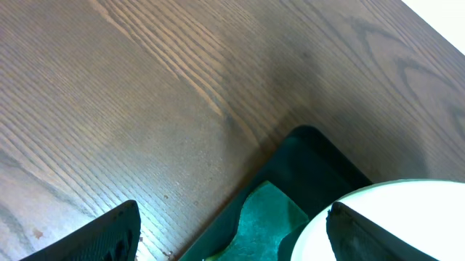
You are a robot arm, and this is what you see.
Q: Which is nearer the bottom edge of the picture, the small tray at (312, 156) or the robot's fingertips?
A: The robot's fingertips
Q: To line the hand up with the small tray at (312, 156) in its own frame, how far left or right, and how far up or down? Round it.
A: 10 centimeters to the right and 9 centimeters down
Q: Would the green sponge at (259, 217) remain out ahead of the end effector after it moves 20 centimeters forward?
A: No
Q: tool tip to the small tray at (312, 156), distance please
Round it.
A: 24 centimeters
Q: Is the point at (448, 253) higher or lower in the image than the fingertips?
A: Lower
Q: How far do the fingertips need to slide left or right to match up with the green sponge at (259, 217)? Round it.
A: 3 centimeters to the right
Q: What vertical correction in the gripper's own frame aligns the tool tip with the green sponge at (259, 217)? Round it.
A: 13 centimeters down
